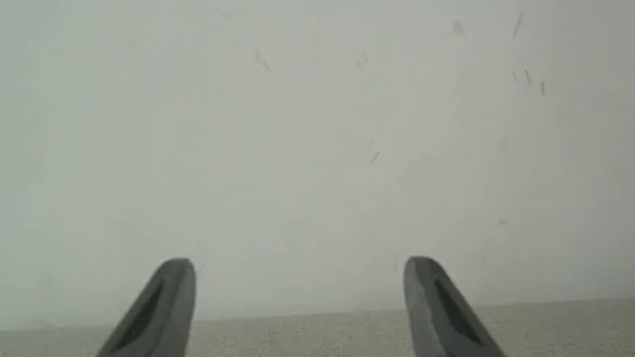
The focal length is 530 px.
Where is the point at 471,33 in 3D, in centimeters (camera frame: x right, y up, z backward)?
(16.0, 15.0, -56.9)

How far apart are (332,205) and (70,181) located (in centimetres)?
29.3

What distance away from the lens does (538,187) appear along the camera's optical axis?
24.44 inches

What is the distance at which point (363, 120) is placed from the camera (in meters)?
0.588

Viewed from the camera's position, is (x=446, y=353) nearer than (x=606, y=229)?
Yes

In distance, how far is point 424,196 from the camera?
0.616m

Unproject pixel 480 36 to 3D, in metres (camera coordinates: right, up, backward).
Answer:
(0.171, 0.147, -0.570)

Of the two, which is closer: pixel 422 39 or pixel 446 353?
pixel 446 353

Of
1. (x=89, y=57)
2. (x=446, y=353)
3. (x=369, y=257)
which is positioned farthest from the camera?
(x=369, y=257)

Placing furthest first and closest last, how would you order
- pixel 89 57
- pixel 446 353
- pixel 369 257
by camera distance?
pixel 369 257, pixel 89 57, pixel 446 353

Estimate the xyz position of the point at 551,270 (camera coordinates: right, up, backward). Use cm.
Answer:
(29.2, -11.5, -65.1)

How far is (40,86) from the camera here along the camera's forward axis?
562 millimetres

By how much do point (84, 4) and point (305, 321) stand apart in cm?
37.9

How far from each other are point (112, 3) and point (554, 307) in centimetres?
52.1

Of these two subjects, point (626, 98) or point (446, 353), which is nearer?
point (446, 353)

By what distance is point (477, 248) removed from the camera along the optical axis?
0.639m

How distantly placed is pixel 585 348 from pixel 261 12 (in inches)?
16.96

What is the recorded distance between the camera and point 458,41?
1.873 feet

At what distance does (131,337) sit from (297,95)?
50.7cm

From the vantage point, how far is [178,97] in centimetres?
57.2

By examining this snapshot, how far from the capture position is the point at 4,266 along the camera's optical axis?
0.616 meters

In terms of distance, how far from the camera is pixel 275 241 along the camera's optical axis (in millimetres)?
623

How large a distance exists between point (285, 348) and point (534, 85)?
1.276 ft
